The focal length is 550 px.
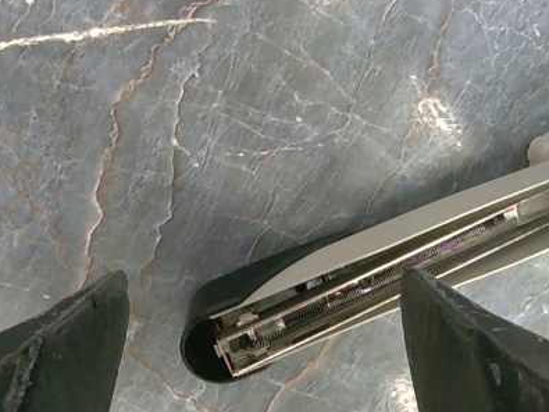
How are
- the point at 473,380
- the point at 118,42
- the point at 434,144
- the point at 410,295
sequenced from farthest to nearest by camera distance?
the point at 434,144, the point at 118,42, the point at 410,295, the point at 473,380

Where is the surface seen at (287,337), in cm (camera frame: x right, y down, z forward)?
(0.4, 4.0, 16.7)

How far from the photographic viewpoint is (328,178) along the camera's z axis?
187 mm

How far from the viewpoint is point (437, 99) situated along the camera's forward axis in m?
0.187

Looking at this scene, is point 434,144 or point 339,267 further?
point 434,144

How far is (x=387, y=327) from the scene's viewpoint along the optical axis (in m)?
0.207

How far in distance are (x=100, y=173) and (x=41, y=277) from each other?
1.60 inches

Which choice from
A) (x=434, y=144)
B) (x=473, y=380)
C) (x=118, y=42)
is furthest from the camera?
(x=434, y=144)

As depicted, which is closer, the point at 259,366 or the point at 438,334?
the point at 438,334

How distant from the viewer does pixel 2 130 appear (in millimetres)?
165

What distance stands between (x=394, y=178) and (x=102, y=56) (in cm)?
10.4

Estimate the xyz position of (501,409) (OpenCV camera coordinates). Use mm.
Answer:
(35, 32, 85)

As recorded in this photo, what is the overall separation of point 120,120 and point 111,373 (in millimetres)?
78

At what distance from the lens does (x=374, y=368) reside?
0.211 metres

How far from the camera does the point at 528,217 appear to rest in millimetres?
183

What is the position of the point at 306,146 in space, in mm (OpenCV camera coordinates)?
(11, -20, 183)

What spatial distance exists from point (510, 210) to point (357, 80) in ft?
0.218

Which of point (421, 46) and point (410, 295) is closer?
point (410, 295)

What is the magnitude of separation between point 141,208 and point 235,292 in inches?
1.65

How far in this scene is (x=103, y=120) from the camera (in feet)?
0.555

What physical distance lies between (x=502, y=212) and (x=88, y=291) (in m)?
0.131

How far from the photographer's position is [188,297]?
189mm

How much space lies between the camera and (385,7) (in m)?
0.176
